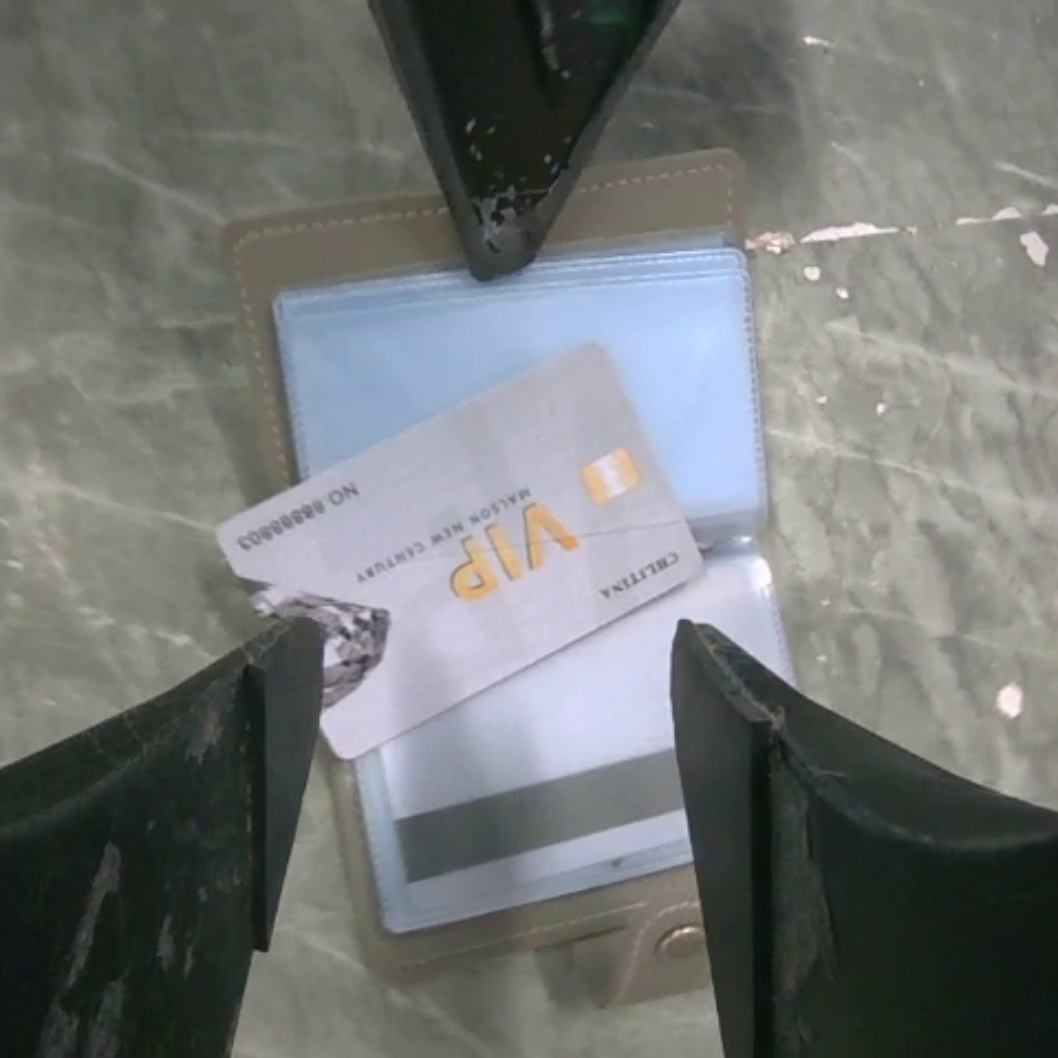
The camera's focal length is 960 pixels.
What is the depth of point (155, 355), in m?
0.205
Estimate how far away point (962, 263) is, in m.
0.235
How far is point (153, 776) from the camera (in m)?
0.088
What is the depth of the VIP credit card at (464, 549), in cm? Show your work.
True size ≈ 5.3 cm
Endpoints: (405, 433), (523, 664)
Size in the image = √((523 − 405)² + (664 − 433)²) = 259 px
Depth = focal length × true size / size in the image = 960 × 5.3 / 259 = 19.6 cm
